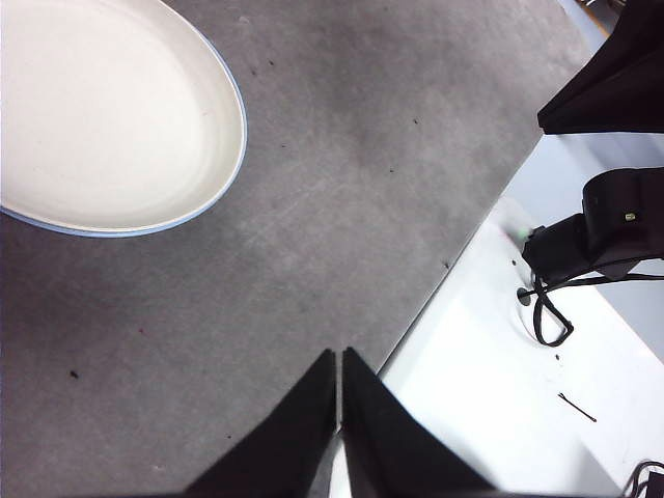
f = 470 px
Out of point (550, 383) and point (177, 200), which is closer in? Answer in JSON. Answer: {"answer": "point (177, 200)"}
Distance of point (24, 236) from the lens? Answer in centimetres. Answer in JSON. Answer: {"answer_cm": 27.7}
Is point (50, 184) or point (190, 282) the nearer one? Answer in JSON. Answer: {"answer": "point (50, 184)"}
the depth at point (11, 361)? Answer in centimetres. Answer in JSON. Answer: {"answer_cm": 25.6}
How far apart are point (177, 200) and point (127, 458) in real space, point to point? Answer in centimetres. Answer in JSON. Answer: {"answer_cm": 15.5}
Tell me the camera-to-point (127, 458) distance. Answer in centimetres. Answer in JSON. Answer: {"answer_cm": 26.9}
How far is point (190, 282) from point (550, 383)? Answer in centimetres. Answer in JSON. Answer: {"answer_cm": 36.6}
